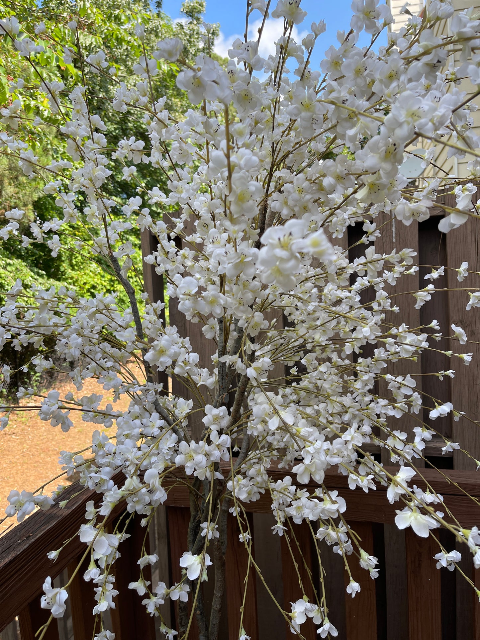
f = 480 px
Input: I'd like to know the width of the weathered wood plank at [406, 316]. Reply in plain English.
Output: Side to side, the width of the weathered wood plank at [406, 316] is about 0.4ft.
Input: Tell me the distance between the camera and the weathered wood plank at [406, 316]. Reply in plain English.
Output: The z-distance from the camera to the weathered wood plank at [406, 316] is 5.6ft.
